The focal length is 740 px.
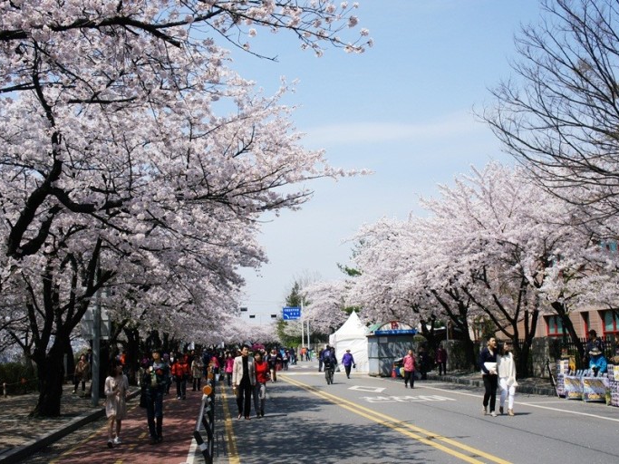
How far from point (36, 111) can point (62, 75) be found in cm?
548

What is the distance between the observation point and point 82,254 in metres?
22.9

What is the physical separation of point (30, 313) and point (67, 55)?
13220 mm

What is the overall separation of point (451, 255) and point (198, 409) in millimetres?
11284

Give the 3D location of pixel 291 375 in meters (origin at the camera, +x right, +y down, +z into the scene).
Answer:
(-1.25, 9.90, 50.72)

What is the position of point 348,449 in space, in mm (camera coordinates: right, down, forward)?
(645, 3609, 12186)

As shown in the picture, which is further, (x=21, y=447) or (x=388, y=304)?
(x=388, y=304)

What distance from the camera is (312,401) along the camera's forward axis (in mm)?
24062

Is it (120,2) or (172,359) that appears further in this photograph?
(172,359)

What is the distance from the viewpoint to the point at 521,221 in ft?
86.2

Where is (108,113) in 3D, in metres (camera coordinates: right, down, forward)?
(-3.29, -1.93, 12.05)

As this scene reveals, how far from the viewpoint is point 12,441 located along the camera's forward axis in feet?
48.6

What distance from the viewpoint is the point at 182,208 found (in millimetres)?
14217

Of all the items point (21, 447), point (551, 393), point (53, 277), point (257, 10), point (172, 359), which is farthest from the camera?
point (172, 359)

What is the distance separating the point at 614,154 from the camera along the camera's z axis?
16.2m

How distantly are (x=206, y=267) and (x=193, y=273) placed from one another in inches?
44.1

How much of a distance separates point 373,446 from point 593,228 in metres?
14.0

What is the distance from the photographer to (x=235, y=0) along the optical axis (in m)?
8.84

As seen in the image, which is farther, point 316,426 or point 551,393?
point 551,393

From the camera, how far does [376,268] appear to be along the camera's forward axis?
40.5 meters

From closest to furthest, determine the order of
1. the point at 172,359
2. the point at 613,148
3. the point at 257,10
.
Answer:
the point at 257,10, the point at 613,148, the point at 172,359

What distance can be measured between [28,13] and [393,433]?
32.0 ft

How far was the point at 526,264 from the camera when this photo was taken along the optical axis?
24.9m
